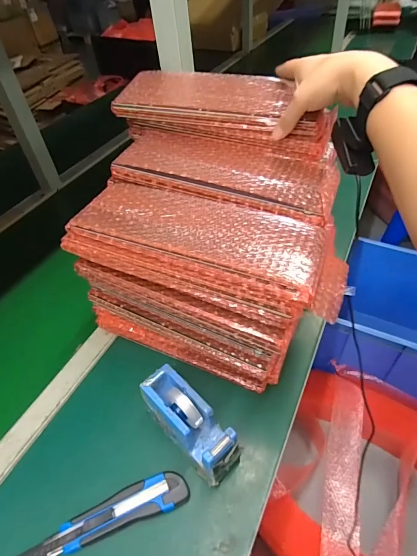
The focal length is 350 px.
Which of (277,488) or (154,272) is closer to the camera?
(154,272)

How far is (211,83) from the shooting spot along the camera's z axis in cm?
50.9

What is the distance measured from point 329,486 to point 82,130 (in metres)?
1.327

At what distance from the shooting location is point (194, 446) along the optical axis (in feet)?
1.386

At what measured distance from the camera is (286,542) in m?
0.869

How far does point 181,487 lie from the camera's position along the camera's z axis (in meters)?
0.406

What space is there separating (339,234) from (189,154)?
0.401 m

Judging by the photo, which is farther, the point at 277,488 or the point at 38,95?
the point at 38,95

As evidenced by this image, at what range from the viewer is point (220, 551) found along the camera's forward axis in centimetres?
37.5

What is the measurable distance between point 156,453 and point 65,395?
0.526 ft

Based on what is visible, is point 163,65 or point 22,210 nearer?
point 163,65

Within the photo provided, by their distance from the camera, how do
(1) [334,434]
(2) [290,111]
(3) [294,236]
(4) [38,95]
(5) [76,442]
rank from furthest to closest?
(4) [38,95] > (1) [334,434] > (5) [76,442] > (2) [290,111] > (3) [294,236]

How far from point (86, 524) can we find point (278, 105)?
1.810ft

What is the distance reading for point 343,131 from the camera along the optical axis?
38.3 cm

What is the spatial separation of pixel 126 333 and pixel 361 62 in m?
0.457

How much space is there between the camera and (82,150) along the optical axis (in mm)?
1178

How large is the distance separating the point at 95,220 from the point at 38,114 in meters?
2.234

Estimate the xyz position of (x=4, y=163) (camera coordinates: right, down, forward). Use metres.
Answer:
(-0.641, -0.359, 1.098)

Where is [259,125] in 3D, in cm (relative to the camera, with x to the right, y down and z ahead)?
(6.6, -19.9, 45.7)

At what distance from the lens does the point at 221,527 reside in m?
0.390

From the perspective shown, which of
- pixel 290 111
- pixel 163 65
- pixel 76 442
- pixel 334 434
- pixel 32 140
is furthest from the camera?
pixel 334 434

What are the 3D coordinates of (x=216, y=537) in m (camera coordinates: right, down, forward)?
(0.009, 0.285, 0.383)

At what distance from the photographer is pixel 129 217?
0.410 meters
